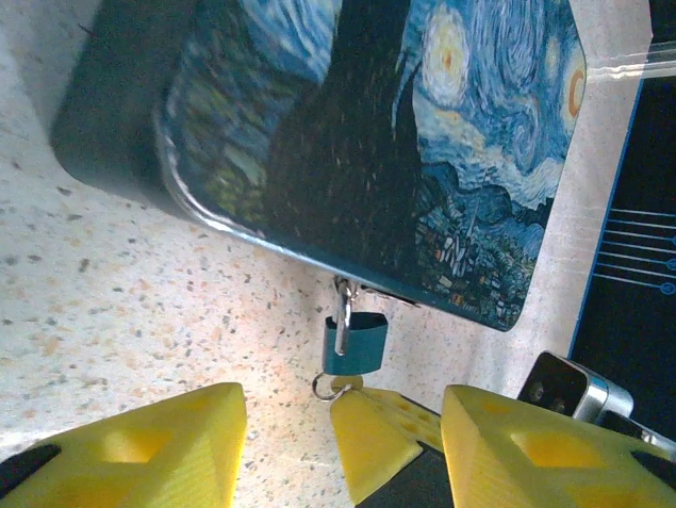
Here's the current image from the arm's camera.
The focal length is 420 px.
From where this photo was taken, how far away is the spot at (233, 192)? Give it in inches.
2.7 inches

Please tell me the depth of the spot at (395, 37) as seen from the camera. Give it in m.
0.089 metres

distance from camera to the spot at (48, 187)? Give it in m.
0.111 metres

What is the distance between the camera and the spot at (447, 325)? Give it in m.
0.299 metres

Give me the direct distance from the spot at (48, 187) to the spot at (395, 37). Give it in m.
0.098 metres

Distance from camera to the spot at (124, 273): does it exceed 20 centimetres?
no

